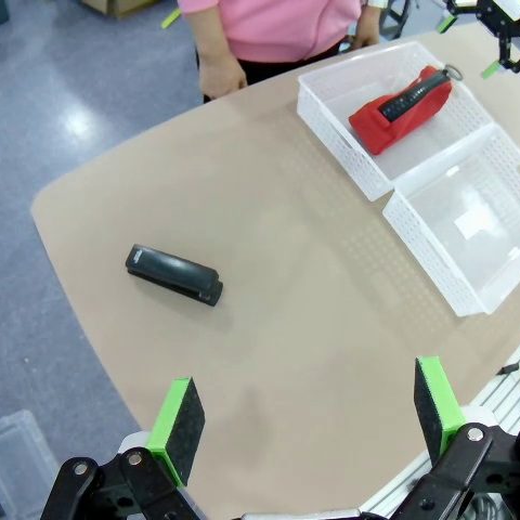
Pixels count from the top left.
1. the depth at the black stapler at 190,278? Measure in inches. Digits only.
17.0
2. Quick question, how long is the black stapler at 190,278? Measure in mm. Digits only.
119
